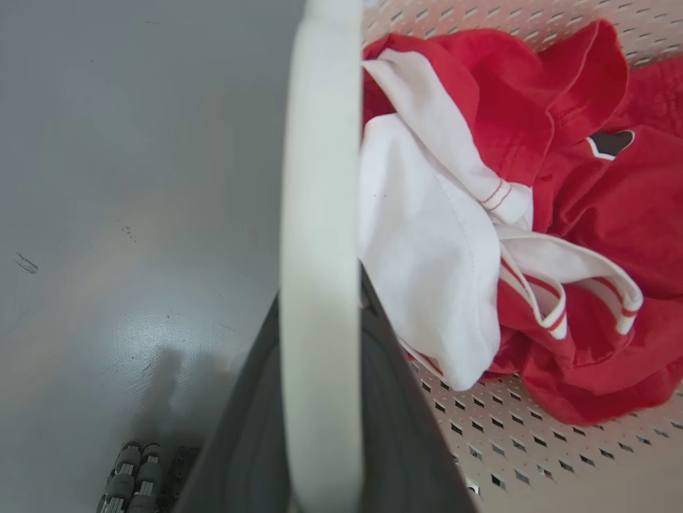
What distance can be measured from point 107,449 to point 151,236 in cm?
14.0

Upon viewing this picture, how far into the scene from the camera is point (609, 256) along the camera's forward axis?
0.645ft

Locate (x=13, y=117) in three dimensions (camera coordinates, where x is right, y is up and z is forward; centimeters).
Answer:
(-16.3, 6.9, 15.3)

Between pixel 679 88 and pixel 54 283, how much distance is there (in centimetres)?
34.9

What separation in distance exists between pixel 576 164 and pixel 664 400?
0.13m

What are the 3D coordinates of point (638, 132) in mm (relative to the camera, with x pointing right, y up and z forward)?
(159, 67, 190)

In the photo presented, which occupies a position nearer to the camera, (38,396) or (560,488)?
(560,488)

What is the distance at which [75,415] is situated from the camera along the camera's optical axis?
0.20 metres

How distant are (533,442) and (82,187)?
25.8 cm

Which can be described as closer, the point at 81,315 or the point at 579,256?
the point at 579,256

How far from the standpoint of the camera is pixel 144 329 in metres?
0.20

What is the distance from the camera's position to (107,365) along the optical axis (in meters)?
0.20

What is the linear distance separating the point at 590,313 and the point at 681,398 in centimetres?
9.1

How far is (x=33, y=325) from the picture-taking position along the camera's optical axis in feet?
0.58

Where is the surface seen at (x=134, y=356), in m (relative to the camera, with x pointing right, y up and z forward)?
(-0.124, -0.060, 0.199)

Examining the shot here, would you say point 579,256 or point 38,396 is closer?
point 579,256

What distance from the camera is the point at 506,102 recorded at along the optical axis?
152 mm

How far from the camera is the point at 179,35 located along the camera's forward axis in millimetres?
168

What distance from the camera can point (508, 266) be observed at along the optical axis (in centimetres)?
14.9

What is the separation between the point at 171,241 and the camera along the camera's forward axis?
0.627ft

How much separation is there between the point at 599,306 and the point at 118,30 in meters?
0.26
